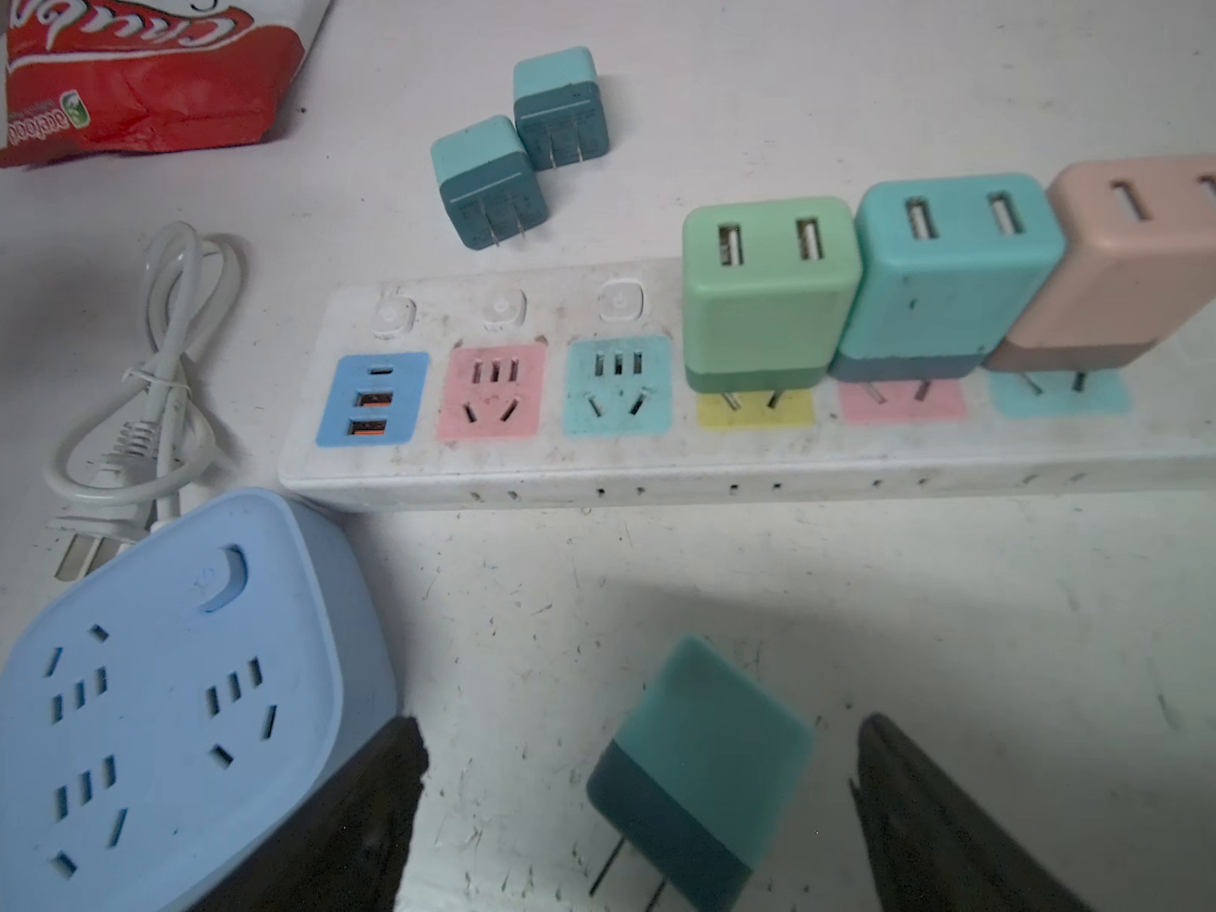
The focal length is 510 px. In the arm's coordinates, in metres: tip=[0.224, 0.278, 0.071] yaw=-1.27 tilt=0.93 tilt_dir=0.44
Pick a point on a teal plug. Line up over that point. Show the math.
Teal plug: pixel (704, 761)
Where the gripper would land: (659, 733)
Error right in the image ≈ 0.011 m
Error up in the image ≈ -0.005 m
Image right, in the arm's axes = (cos(yaw), sin(yaw)) = (cos(-1.27), sin(-1.27)) = (0.296, -0.955)
Image up, in the arm's axes = (-sin(yaw), cos(yaw)) = (0.955, 0.296)
Move = error right · image right + error up · image up = 0.011 · (0.296, -0.955) + (-0.005) · (0.955, 0.296) = (-0.002, -0.012) m
Target = tip + move = (0.224, 0.278) + (-0.002, -0.012) = (0.222, 0.266) m
Distance to move = √((-0.002)² + (-0.012)²) = 0.012 m
Already lined up (within 0.02 m)? 0.012 < 0.02, so yes
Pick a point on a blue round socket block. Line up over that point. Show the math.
Blue round socket block: pixel (197, 685)
Where the gripper would land: (659, 733)
Error right in the image ≈ -0.127 m
Error up in the image ≈ 0.011 m
Image right, in the arm's axes = (cos(yaw), sin(yaw)) = (cos(-1.27), sin(-1.27)) = (0.296, -0.955)
Image up, in the arm's axes = (-sin(yaw), cos(yaw)) = (0.955, 0.296)
Move = error right · image right + error up · image up = -0.127 · (0.296, -0.955) + 0.011 · (0.955, 0.296) = (-0.027, 0.125) m
Target = tip + move = (0.224, 0.278) + (-0.027, 0.125) = (0.197, 0.403) m
Distance to move = √((-0.027)² + 0.125²) = 0.128 m
Already lined up (within 0.02 m)? 0.128 ≥ 0.02, so no
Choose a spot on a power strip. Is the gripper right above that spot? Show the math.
Power strip: pixel (552, 419)
Where the gripper would land: (659, 733)
Error right in the image ≈ -0.032 m
Error up in the image ≈ 0.083 m
Image right, in the arm's axes = (cos(yaw), sin(yaw)) = (cos(-1.27), sin(-1.27)) = (0.296, -0.955)
Image up, in the arm's axes = (-sin(yaw), cos(yaw)) = (0.955, 0.296)
Move = error right · image right + error up · image up = -0.032 · (0.296, -0.955) + 0.083 · (0.955, 0.296) = (0.070, 0.055) m
Target = tip + move = (0.224, 0.278) + (0.070, 0.055) = (0.294, 0.333) m
Distance to move = √(0.070² + 0.055²) = 0.089 m
Lined up (within 0.02 m)? 0.089 ≥ 0.02, so no
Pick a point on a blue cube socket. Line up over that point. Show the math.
Blue cube socket: pixel (482, 163)
Where the gripper would land: (659, 733)
Error right in the image ≈ -0.072 m
Error up in the image ≈ 0.204 m
Image right, in the arm's axes = (cos(yaw), sin(yaw)) = (cos(-1.27), sin(-1.27)) = (0.296, -0.955)
Image up, in the arm's axes = (-sin(yaw), cos(yaw)) = (0.955, 0.296)
Move = error right · image right + error up · image up = -0.072 · (0.296, -0.955) + 0.204 · (0.955, 0.296) = (0.174, 0.129) m
Target = tip + move = (0.224, 0.278) + (0.174, 0.129) = (0.398, 0.407) m
Distance to move = √(0.174² + 0.129²) = 0.217 m
Already lined up (within 0.02 m)? 0.217 ≥ 0.02, so no
